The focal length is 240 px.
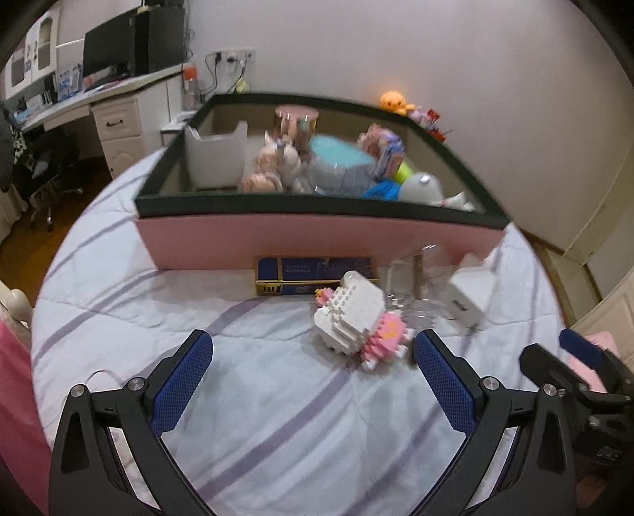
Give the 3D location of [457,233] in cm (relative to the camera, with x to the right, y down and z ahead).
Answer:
(10.7, -2.0, 15.6)

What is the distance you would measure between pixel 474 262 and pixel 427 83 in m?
1.36

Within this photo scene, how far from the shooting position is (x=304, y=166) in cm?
20.7

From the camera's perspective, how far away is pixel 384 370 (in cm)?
12.7

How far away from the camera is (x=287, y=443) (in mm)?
94

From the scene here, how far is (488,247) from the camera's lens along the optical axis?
0.18 m

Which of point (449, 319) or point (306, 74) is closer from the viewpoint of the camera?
point (449, 319)

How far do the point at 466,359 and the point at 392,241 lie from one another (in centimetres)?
10.0

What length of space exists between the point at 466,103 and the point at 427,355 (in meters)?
1.58

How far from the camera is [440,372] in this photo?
79 millimetres

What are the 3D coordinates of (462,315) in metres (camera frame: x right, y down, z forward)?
(0.112, 0.040, 0.152)

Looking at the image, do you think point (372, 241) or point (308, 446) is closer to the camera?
point (308, 446)

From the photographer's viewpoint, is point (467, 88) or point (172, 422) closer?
point (172, 422)

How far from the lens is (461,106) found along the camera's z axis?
3.355ft

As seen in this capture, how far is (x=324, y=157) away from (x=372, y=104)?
4.114 ft

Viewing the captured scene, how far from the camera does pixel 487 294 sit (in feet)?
0.49

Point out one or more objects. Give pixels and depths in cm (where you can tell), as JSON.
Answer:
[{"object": "white charger block", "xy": [468, 298], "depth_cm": 14.5}, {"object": "teal-lidded jar", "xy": [340, 159], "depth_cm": 19.0}, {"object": "monitor", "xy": [107, 56]}, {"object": "clear plastic container", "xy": [416, 286]}]

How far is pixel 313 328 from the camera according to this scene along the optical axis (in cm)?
13.8
